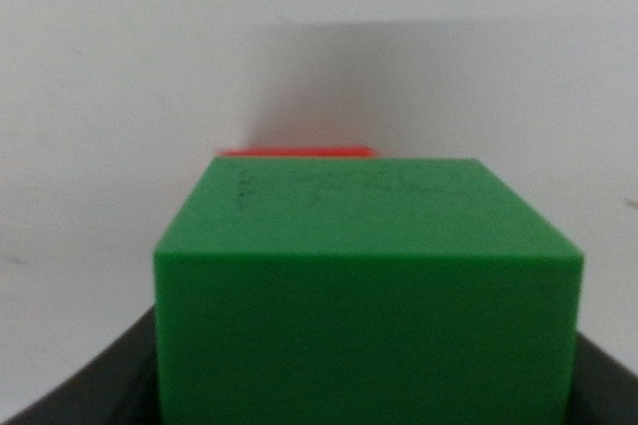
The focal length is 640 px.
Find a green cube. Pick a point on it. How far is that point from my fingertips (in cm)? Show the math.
Where the fingertips would meet: at (338, 345), depth ≈ 11.9 cm
Green cube: at (367, 284), depth ≈ 7.9 cm
Ahead = object depth − fingertip depth = 7.9 − 11.9 = -4.0 cm
Right of the fingertips ≈ 0.1 cm
Down from the fingertips ≈ -1.8 cm
Straight-line distance = √(ahead² + right² + down²) = √((-4.0)² + 0.1² + (-1.8)²) = 4.4 cm
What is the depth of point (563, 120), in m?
0.25
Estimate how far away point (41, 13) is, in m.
0.25
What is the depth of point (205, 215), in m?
0.09
